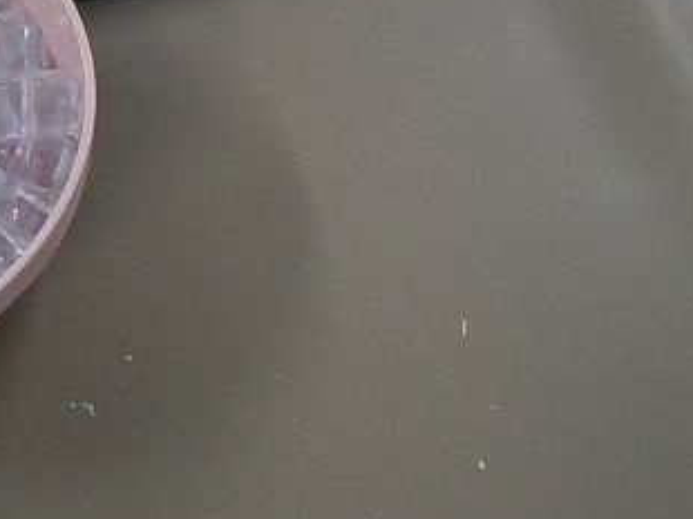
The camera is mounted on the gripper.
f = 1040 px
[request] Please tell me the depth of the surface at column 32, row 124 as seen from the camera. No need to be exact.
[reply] Approximately 421 millimetres
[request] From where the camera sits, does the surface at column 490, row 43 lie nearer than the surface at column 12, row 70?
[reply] Nope
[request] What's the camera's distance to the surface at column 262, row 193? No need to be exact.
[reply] Approximately 477 millimetres
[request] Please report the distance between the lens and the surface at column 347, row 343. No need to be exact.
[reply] Approximately 459 millimetres
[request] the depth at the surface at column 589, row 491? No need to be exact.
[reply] Approximately 447 millimetres
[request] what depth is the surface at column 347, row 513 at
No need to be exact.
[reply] Approximately 437 millimetres
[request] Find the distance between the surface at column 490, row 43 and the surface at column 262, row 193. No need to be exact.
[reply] Approximately 138 millimetres
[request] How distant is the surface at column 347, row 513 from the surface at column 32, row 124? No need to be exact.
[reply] Approximately 204 millimetres
